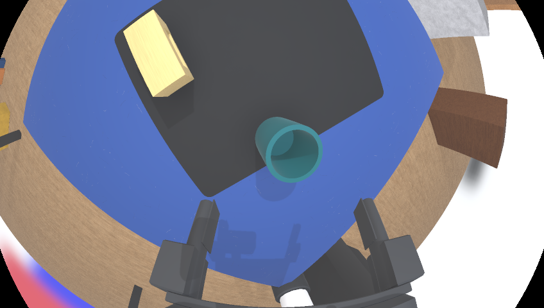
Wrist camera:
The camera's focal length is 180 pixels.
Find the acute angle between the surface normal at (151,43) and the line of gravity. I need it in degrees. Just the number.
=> 0
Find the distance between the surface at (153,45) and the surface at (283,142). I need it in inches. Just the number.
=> 7.4
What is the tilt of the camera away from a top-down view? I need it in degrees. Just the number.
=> 22
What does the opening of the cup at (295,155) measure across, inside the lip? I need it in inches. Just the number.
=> 1.8
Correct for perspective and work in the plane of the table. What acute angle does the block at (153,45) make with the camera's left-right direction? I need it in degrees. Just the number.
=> 63
